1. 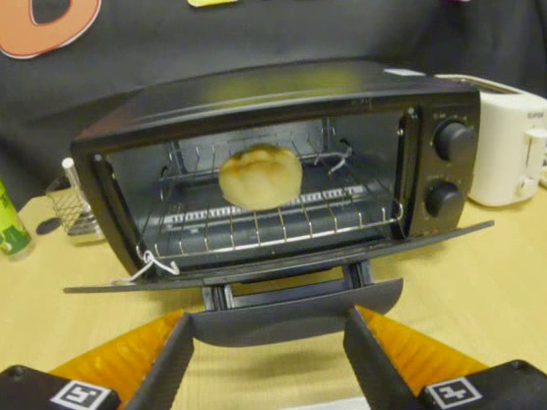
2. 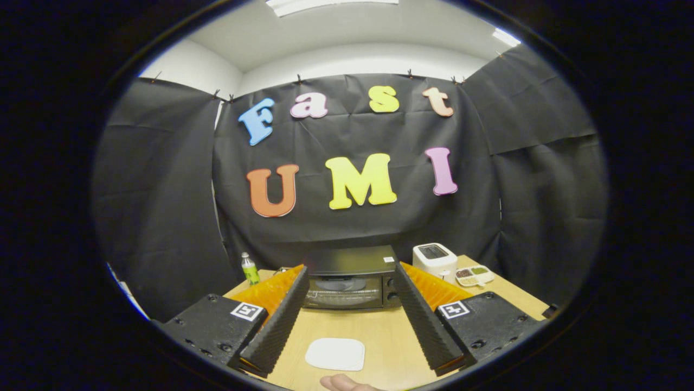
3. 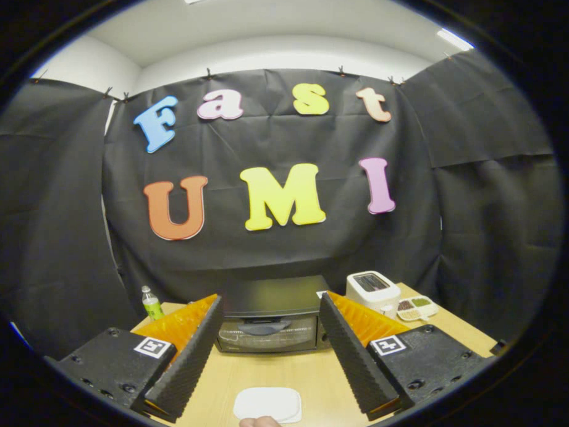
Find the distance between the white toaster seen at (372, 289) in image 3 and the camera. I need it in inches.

19.5 inches

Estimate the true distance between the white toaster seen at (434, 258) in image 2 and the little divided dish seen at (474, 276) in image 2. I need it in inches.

10.6 inches

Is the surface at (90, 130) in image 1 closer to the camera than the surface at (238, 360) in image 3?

yes

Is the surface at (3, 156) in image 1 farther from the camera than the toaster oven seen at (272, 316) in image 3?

yes

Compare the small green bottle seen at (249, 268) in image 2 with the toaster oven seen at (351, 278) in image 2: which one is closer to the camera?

the toaster oven

